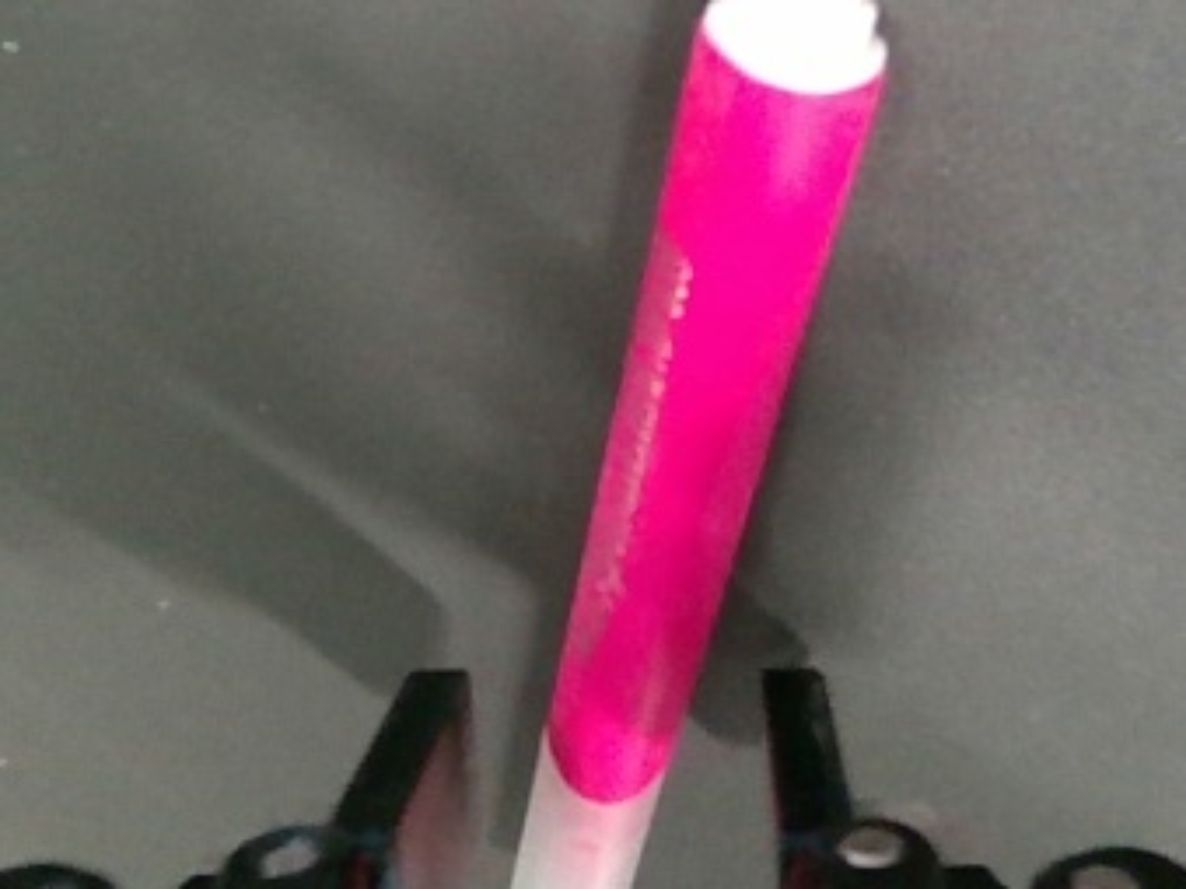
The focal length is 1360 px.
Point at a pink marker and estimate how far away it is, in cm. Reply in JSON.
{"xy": [788, 54], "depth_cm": 10.8}
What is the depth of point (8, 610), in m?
0.176
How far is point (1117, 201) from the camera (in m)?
0.123
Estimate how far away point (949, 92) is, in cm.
12.0
